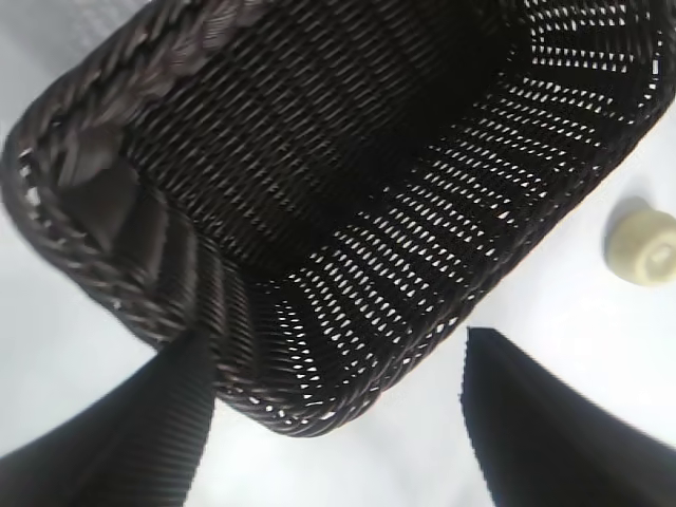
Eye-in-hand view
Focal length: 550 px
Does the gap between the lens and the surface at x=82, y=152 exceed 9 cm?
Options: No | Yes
Yes
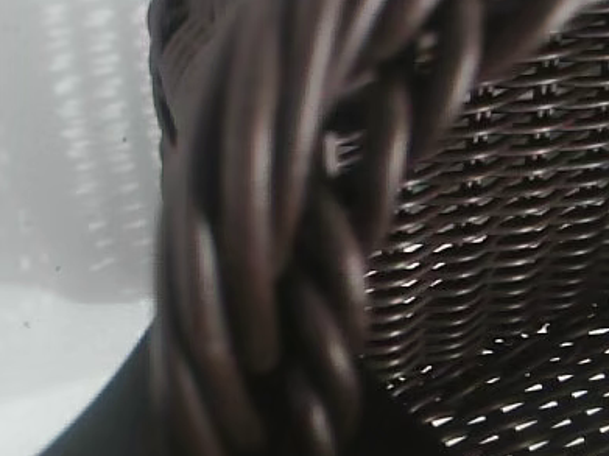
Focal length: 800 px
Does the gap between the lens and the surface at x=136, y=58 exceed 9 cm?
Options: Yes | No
Yes
